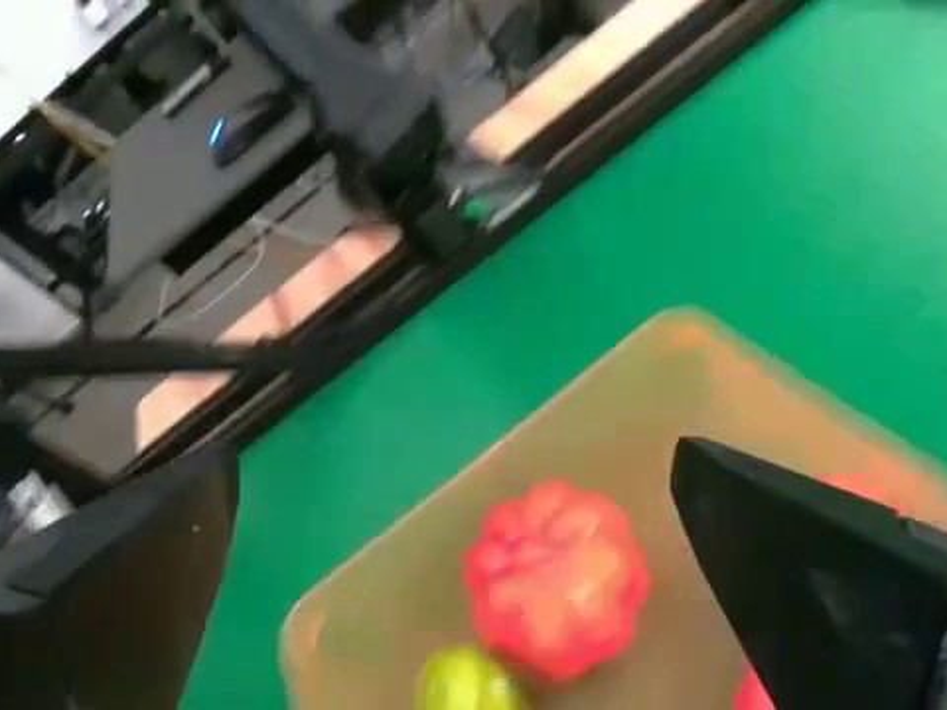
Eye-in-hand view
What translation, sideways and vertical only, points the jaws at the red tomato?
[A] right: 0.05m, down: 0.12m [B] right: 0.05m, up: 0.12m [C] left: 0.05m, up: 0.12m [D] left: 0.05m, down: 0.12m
[A] right: 0.05m, down: 0.12m
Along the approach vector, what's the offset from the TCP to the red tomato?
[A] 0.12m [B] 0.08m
[A] 0.12m
